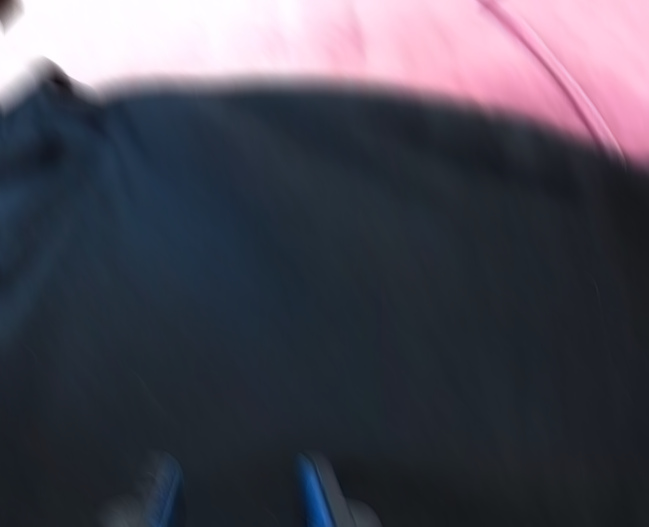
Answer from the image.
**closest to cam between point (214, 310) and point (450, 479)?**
point (450, 479)

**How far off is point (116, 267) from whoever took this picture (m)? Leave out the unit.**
0.164

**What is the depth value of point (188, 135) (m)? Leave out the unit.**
0.191

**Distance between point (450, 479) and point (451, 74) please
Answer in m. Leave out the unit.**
0.203

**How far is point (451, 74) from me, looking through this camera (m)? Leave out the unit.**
0.228

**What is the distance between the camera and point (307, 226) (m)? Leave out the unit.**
0.166

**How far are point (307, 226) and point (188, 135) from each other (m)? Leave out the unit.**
0.074

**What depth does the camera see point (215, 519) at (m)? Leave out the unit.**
0.116

